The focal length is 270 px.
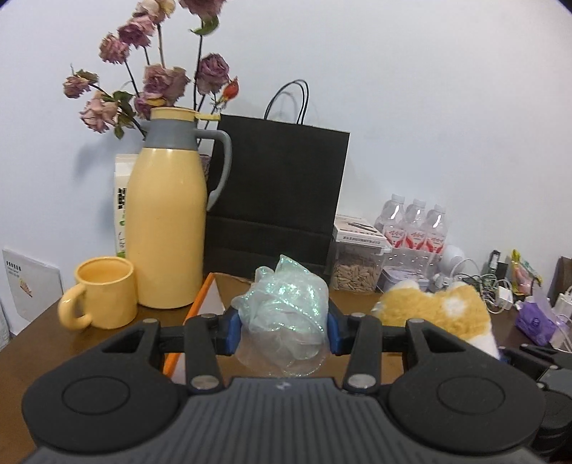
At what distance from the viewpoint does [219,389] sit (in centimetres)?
5.7

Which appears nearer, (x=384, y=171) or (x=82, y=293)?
(x=82, y=293)

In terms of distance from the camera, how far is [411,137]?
582mm

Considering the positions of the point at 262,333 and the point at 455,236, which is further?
the point at 455,236

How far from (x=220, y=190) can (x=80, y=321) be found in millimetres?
290

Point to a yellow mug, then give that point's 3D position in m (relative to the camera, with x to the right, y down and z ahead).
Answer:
(103, 292), at (-0.247, 0.081, 0.294)

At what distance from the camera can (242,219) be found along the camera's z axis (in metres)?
0.521

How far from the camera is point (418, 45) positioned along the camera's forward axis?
1.679 ft

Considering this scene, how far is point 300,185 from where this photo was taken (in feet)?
1.645

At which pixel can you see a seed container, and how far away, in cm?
(357, 271), 52.5 cm

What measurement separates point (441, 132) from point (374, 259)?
0.390 metres

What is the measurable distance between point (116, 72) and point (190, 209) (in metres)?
0.524

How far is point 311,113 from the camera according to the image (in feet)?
1.870

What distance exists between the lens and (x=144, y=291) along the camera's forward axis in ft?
1.229

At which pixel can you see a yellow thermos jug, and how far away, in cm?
[165, 221], 36.2 cm

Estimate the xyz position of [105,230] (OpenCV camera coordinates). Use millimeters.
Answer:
(-509, -6, 632)

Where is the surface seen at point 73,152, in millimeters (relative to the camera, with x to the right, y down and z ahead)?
(-615, -236, 571)

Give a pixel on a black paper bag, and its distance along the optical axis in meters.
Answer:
(279, 192), 0.507 meters

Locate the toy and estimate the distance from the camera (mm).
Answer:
(433, 310), 165 mm

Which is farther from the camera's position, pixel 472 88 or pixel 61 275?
pixel 61 275

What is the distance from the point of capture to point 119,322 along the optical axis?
1.049ft

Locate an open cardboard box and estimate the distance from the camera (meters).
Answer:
(200, 303), 0.313 meters

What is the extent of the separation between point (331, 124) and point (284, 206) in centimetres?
23.4
